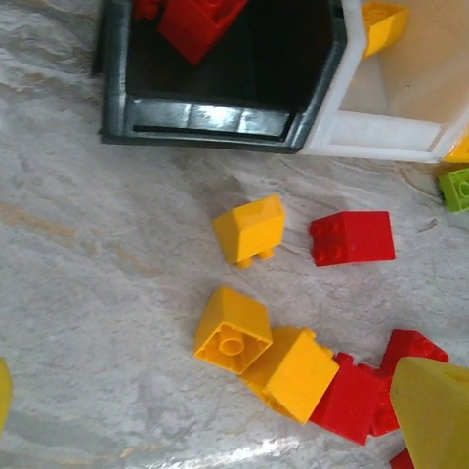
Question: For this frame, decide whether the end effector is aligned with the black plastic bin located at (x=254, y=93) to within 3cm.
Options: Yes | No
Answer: No

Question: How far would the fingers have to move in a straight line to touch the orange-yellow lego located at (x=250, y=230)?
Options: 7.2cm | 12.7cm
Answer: 12.7cm

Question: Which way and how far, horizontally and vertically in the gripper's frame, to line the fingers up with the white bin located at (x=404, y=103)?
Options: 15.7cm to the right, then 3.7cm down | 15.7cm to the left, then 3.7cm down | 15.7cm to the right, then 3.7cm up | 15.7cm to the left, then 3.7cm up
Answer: 15.7cm to the right, then 3.7cm up

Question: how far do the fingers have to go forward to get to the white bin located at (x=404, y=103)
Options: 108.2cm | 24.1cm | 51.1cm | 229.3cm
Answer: 24.1cm

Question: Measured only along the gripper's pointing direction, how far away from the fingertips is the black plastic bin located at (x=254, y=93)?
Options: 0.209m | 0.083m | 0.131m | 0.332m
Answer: 0.209m

